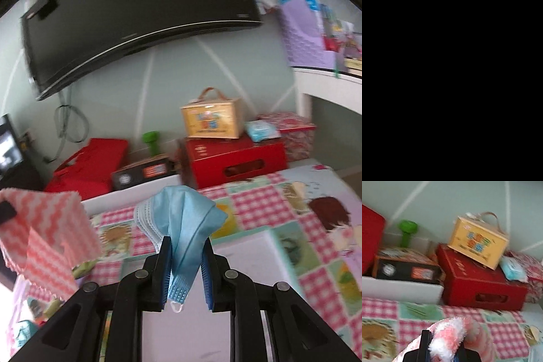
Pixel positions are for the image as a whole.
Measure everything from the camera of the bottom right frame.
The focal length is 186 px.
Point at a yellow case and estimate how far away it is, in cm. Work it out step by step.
Pixel: (480, 239)
Edges: (453, 228), (502, 254)
Size in the image = √((502 − 453)² + (254 − 228)²) = 55 px
Actual size ≈ 20.4 cm
Depth = focal length × actual size / size in the image = 186 × 20.4 / 55 = 69.0 cm
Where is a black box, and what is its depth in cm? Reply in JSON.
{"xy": [406, 266], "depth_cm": 49.0}
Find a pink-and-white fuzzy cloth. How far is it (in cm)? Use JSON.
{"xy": [450, 337], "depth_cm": 10.1}
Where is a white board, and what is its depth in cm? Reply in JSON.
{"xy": [373, 286], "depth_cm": 48.3}
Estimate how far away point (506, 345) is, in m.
0.47
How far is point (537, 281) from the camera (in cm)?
73.3
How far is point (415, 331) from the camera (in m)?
0.43
